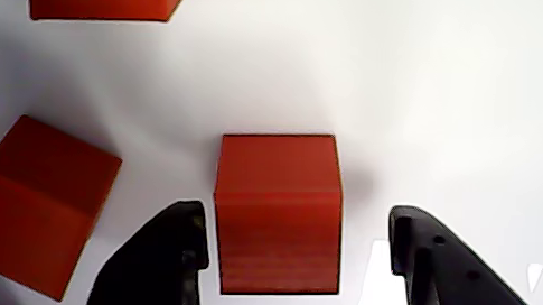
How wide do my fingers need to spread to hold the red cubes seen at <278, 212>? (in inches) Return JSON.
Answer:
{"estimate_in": 0.7}
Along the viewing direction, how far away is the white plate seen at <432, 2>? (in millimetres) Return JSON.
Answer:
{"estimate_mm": 98}
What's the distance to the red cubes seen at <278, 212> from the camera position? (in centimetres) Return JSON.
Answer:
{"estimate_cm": 9.1}
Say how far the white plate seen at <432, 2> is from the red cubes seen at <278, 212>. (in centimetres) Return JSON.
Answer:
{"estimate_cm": 4.2}
